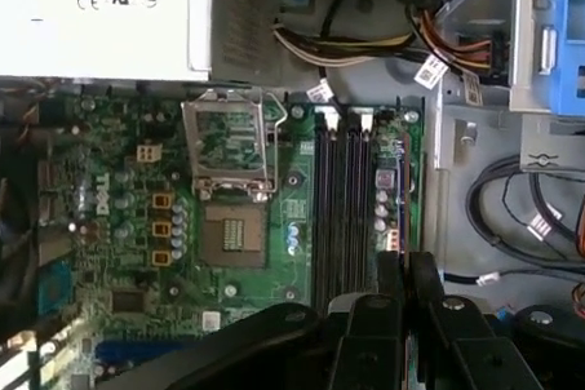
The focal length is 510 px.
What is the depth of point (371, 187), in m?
0.324
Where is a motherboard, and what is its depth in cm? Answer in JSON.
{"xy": [222, 205], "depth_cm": 32.6}
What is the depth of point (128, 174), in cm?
31.9
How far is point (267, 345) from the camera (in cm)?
9.8
